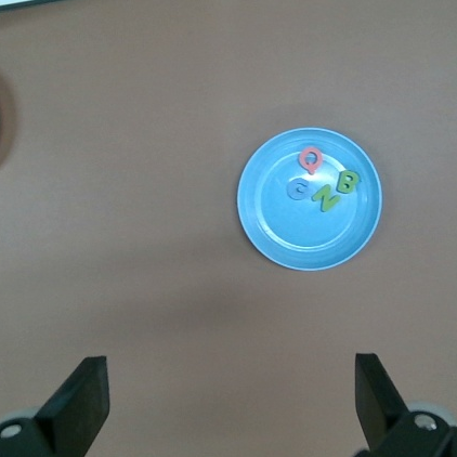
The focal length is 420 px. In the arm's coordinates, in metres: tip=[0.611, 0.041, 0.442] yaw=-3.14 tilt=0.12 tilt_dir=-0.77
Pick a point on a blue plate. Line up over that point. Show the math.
Blue plate: pixel (290, 236)
Spot straight below the gripper: (274, 241)
Gap right in the picture ≈ 0.022 m
Gap up in the picture ≈ 0.006 m
Picture right, in the arm's axes = (cos(yaw), sin(yaw)) = (cos(-3.14), sin(-3.14)) = (-1.000, -0.002)
Picture up, in the arm's axes = (-sin(yaw), cos(yaw)) = (0.002, -1.000)
Move = gap right × picture right + gap up × picture up = 0.022 × (-1.000, -0.002) + 0.006 × (0.002, -1.000) = (-0.022, -0.006) m
Target = tip + move = (0.611, 0.041) + (-0.022, -0.006) = (0.589, 0.035) m
Length of the move = √((-0.022)² + (-0.006)²) = 0.023 m
Lined up before moving (within 0.02 m)? 0.023 ≥ 0.02, so no
